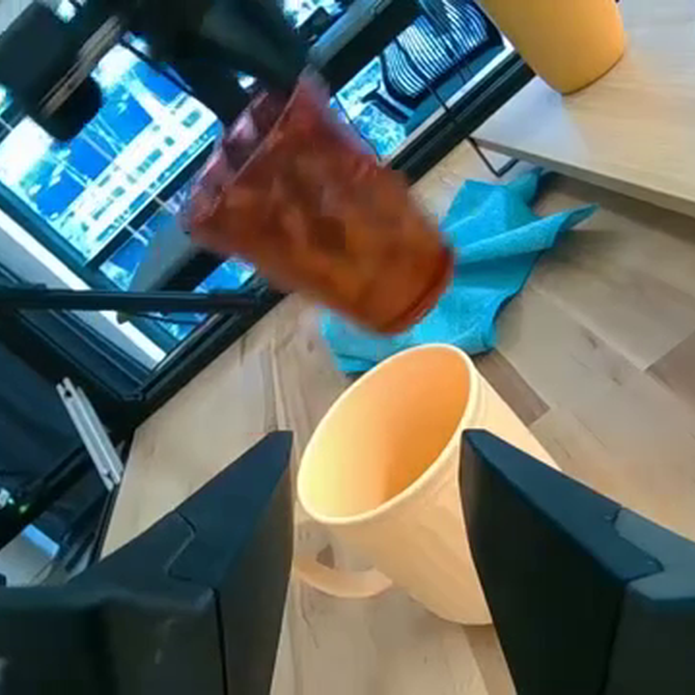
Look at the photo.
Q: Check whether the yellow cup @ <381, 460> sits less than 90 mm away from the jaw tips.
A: no
